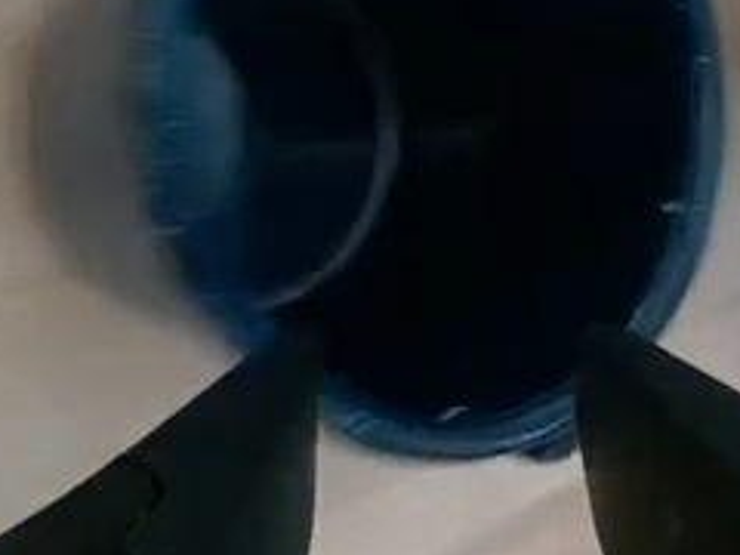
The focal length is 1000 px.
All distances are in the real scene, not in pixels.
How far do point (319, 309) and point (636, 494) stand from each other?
13.1 centimetres

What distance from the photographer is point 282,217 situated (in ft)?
0.697

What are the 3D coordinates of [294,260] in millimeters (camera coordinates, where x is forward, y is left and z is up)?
(215, 17, 4)

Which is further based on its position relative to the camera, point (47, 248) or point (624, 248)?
point (47, 248)

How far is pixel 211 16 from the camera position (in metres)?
0.199

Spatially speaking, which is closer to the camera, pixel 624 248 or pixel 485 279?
pixel 624 248

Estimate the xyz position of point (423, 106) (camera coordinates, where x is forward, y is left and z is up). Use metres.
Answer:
(0.216, -0.011, 0.037)

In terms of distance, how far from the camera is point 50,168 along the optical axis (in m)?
0.195

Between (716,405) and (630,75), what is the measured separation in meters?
0.103

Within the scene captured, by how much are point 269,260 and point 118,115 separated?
0.044 m

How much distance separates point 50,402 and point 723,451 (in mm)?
155

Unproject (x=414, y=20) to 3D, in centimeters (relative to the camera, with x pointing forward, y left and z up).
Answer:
(20.8, -0.9, 5.4)

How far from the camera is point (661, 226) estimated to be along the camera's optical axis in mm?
167

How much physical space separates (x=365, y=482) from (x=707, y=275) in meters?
0.128

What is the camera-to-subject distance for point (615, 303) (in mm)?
166

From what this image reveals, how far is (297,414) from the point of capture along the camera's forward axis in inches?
3.42

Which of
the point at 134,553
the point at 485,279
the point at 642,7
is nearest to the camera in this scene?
the point at 134,553

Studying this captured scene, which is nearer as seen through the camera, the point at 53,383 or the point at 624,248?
the point at 624,248

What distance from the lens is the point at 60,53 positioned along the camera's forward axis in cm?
19.3

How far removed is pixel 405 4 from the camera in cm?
20.6

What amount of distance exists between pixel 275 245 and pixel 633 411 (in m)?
0.133

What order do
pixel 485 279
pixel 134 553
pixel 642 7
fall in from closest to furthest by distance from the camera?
1. pixel 134 553
2. pixel 642 7
3. pixel 485 279

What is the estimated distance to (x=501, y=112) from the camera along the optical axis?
0.202 metres
